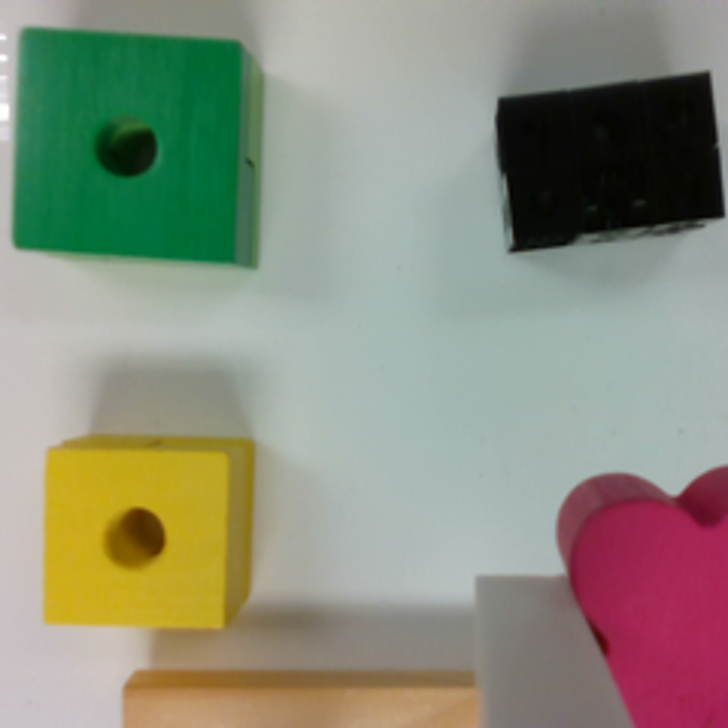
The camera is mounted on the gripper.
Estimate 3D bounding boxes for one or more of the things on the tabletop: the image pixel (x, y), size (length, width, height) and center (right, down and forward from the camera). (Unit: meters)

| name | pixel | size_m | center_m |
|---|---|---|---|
| green cube | [131, 147] | [0.062, 0.060, 0.029] | [-0.060, -0.060, 0.278] |
| yellow cube | [144, 532] | [0.051, 0.051, 0.029] | [-0.059, 0.046, 0.283] |

